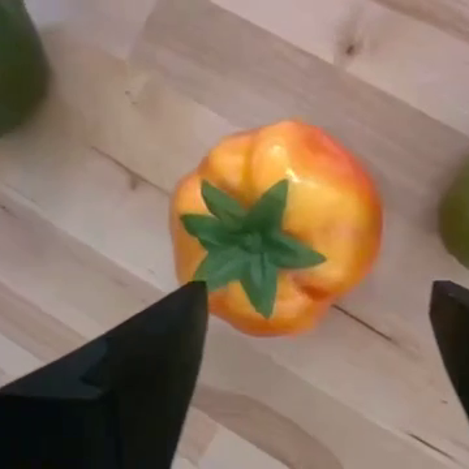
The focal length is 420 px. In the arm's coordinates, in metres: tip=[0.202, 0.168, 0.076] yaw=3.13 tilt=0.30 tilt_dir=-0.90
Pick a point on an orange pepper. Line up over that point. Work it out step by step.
Orange pepper: pixel (282, 253)
Going straight down, the gripper lands at: (340, 275)
Error right in the image ≈ -0.018 m
Error up in the image ≈ 0.008 m
Image right, in the arm's axes = (cos(yaw), sin(yaw)) = (cos(3.13), sin(3.13)) = (-1.000, 0.012)
Image up, in the arm's axes = (-sin(yaw), cos(yaw)) = (-0.012, -1.000)
Move = error right × image right + error up × image up = -0.018 × (-1.000, 0.012) + 0.008 × (-0.012, -1.000) = (0.018, -0.008) m
Goal = tip + move = (0.202, 0.168) + (0.018, -0.008) = (0.220, 0.160) m
Length of the move = √(0.018² + (-0.008)²) = 0.01970 m
Lined up before the move (within 0.02 m)? 0.01970 < 0.02, so yes
